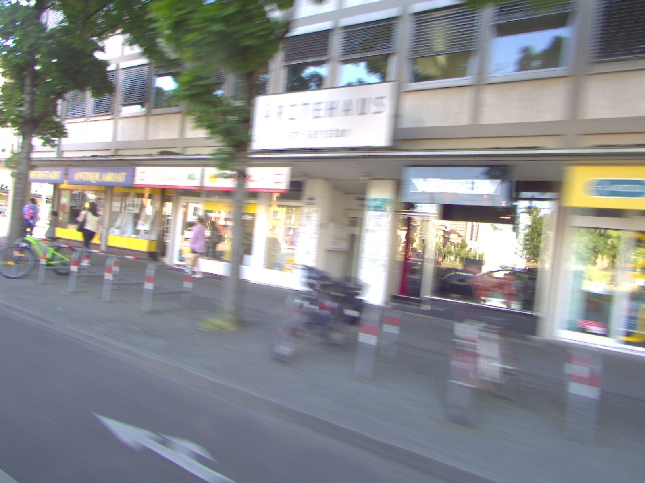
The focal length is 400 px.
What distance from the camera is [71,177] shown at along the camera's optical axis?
1305 cm

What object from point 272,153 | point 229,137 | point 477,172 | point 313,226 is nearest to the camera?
point 229,137

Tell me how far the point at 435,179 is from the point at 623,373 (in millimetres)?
4067

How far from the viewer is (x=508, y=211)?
10335 mm

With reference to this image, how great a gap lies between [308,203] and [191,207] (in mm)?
5010

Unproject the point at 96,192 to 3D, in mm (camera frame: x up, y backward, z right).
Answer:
(1783, -15016, -8661)

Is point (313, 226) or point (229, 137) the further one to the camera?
point (313, 226)

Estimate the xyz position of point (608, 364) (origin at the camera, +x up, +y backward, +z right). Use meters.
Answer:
(-1.89, -6.44, 4.55)

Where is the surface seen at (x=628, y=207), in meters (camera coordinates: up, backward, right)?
(0.48, -6.09, 4.55)

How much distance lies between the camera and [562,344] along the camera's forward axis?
24.5 ft

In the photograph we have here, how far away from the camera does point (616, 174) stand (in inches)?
245

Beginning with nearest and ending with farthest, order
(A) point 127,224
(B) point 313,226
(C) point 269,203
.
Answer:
(B) point 313,226 < (C) point 269,203 < (A) point 127,224

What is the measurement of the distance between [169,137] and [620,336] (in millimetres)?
13093

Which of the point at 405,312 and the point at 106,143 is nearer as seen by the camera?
the point at 405,312

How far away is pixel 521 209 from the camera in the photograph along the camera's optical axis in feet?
30.4

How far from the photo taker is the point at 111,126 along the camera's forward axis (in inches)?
581

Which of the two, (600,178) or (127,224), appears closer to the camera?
(600,178)

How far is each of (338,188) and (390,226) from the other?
8.65 ft

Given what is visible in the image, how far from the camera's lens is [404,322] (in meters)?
7.88

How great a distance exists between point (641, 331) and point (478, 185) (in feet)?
13.0

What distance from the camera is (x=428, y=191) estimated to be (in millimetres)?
7539

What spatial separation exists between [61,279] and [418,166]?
25.6 feet

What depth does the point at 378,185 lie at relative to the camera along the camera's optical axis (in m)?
9.64
